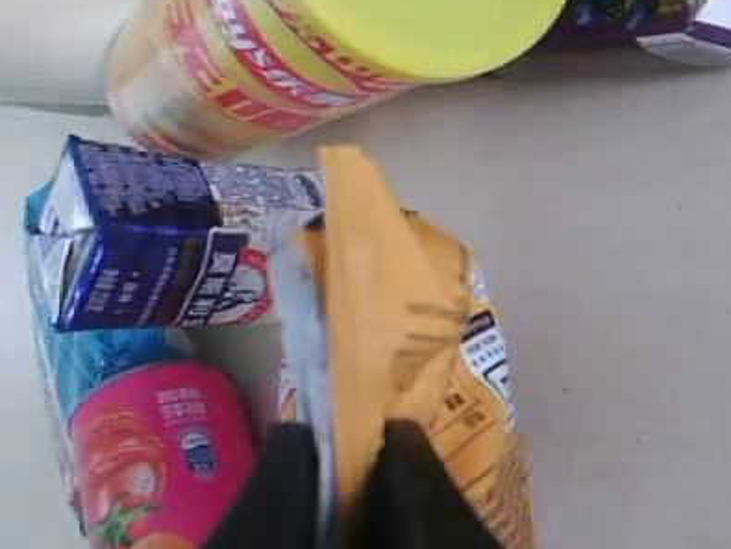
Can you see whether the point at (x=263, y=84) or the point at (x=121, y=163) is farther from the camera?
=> The point at (x=121, y=163) is farther.
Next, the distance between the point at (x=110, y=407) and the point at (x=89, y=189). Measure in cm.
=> Approximately 11.3 cm.
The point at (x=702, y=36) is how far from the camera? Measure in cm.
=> Close to 18.9 cm.
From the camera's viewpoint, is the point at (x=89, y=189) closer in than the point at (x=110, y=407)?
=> yes
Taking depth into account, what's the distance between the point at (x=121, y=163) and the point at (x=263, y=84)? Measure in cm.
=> Around 7.3 cm.
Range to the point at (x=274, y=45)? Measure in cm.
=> I'd say 19.5 cm.
